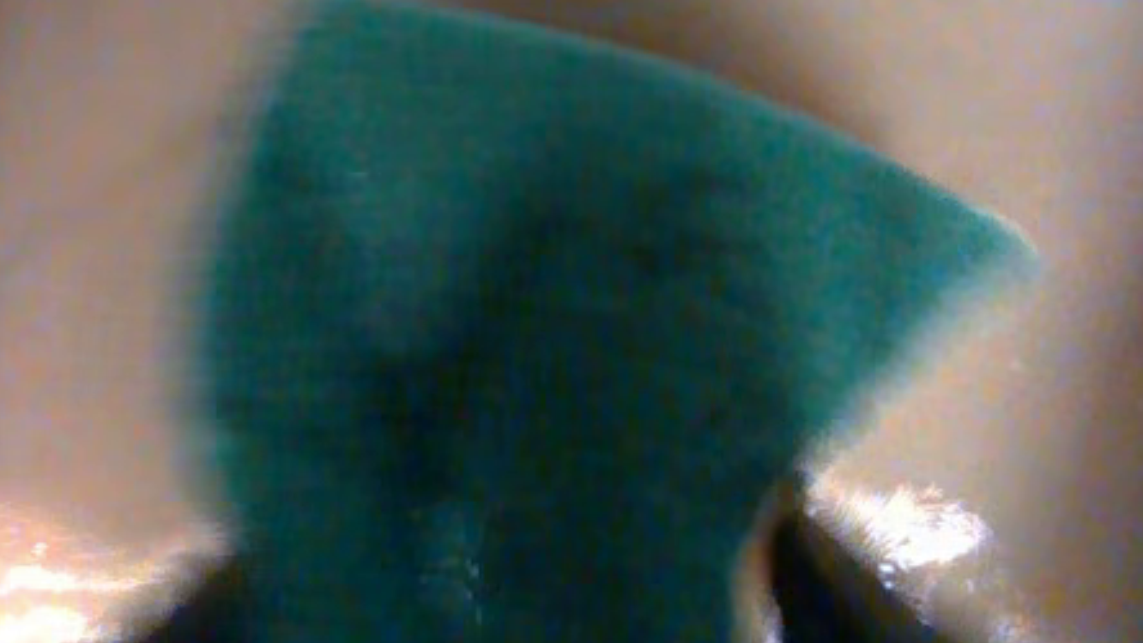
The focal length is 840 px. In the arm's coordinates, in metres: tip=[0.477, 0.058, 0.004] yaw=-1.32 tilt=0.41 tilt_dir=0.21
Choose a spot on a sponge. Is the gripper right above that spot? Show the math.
Sponge: at (577, 279)
Where the gripper would land: (539, 515)
Offset right in the picture ≈ 0.004 m
Offset up in the picture ≈ 0.028 m
Picture right, in the arm's axes = (cos(yaw), sin(yaw)) = (cos(-1.32), sin(-1.32)) = (0.248, -0.969)
Picture up, in the arm's axes = (-sin(yaw), cos(yaw)) = (0.969, 0.248)
Move = offset right × picture right + offset up × picture up = 0.004 × (0.248, -0.969) + 0.028 × (0.969, 0.248) = (0.028, 0.003) m
New position = tip + move = (0.477, 0.058) + (0.028, 0.003) = (0.505, 0.061) m
Distance to move = √(0.028² + 0.003²) = 0.028 m
Lined up (within 0.02 m)? 0.028 ≥ 0.02, so no
